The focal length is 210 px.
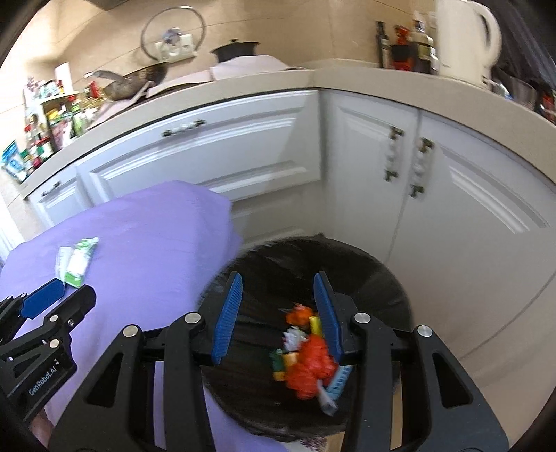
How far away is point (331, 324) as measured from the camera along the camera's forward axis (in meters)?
0.079

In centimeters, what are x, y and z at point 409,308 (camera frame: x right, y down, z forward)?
(15.7, 10.1, 20.8)

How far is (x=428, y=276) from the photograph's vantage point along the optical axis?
1.216 feet

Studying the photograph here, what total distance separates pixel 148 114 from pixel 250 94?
298 millimetres

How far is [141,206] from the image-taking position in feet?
1.048

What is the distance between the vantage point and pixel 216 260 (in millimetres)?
298

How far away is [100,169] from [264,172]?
1.726 feet

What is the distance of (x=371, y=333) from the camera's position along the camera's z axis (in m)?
0.065

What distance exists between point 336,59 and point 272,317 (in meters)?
0.807

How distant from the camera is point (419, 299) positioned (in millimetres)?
410

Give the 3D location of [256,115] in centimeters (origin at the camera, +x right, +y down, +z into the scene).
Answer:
(-6.1, -30.1, 53.8)

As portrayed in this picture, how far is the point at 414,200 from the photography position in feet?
1.228

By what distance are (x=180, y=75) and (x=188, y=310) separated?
1.146 meters

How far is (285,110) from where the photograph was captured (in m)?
0.548

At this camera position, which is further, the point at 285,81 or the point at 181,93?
the point at 285,81

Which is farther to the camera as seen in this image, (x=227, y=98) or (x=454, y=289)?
(x=227, y=98)

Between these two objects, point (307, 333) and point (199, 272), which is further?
point (307, 333)
